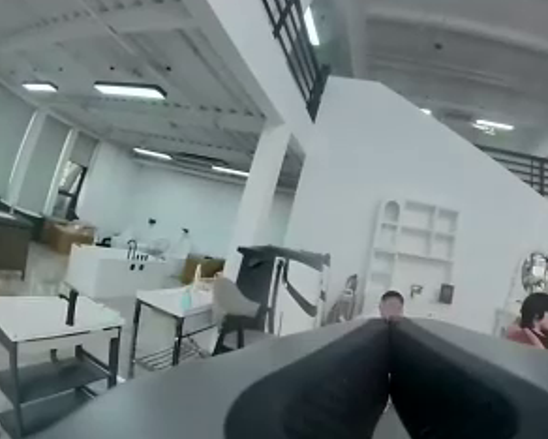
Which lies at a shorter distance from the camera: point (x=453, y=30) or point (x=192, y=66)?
Point (x=192, y=66).
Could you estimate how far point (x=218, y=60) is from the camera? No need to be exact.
9 feet.
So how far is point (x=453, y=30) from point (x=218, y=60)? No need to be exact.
16 feet.
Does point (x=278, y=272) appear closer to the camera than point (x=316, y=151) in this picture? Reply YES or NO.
YES.
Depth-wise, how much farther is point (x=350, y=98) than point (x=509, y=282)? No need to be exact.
4 feet.
